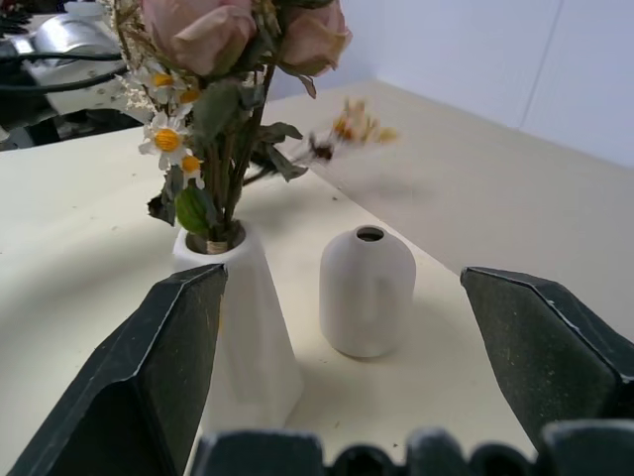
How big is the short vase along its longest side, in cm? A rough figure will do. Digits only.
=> 10
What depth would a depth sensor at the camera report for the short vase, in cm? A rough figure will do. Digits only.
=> 26
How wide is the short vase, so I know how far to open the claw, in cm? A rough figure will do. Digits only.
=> 7
